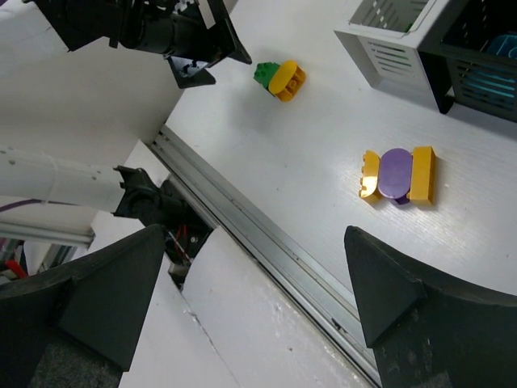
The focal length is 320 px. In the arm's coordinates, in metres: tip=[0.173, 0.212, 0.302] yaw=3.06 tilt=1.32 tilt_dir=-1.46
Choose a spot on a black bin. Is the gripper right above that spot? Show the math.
Black bin: at (483, 42)
Spot straight below the gripper: (411, 283)
Error right in the picture ≈ 0.125 m
Error up in the picture ≈ 0.230 m
Picture right, in the arm's axes = (cos(yaw), sin(yaw)) = (cos(3.06), sin(3.06)) = (-0.997, 0.082)
Picture up, in the arm's axes = (-sin(yaw), cos(yaw)) = (-0.082, -0.997)
Move = error right × picture right + error up × picture up = 0.125 × (-0.997, 0.082) + 0.230 × (-0.082, -0.997) = (-0.143, -0.219) m
Goal = tip + move = (0.173, 0.212) + (-0.143, -0.219) = (0.030, -0.007) m
Distance to move = √((-0.143)² + (-0.219)²) = 0.262 m
Lined up (within 0.02 m)? 0.262 ≥ 0.02, so no
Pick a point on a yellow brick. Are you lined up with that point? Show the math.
Yellow brick: at (424, 158)
Spot straight below the gripper: (411, 283)
Error right in the picture ≈ 0.044 m
Error up in the picture ≈ 0.133 m
Picture right, in the arm's axes = (cos(yaw), sin(yaw)) = (cos(3.06), sin(3.06)) = (-0.997, 0.082)
Picture up, in the arm's axes = (-sin(yaw), cos(yaw)) = (-0.082, -0.997)
Move = error right × picture right + error up × picture up = 0.044 × (-0.997, 0.082) + 0.133 × (-0.082, -0.997) = (-0.055, -0.129) m
Goal = tip + move = (0.173, 0.212) + (-0.055, -0.129) = (0.118, 0.083) m
Distance to move = √((-0.055)² + (-0.129)²) = 0.140 m
Lined up (within 0.02 m)? 0.140 ≥ 0.02, so no
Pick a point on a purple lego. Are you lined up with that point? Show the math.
Purple lego: at (396, 169)
Spot straight below the gripper: (411, 283)
Error right in the picture ≈ 0.012 m (as if seen from straight overhead; perspective puts the point's pixel left of the landing spot)
Error up in the picture ≈ 0.127 m
Picture right, in the arm's axes = (cos(yaw), sin(yaw)) = (cos(3.06), sin(3.06)) = (-0.997, 0.082)
Picture up, in the arm's axes = (-sin(yaw), cos(yaw)) = (-0.082, -0.997)
Move = error right × picture right + error up × picture up = 0.012 × (-0.997, 0.082) + 0.127 × (-0.082, -0.997) = (-0.022, -0.126) m
Goal = tip + move = (0.173, 0.212) + (-0.022, -0.126) = (0.151, 0.086) m
Distance to move = √((-0.022)² + (-0.126)²) = 0.128 m
Lined up (within 0.02 m)? 0.128 ≥ 0.02, so no
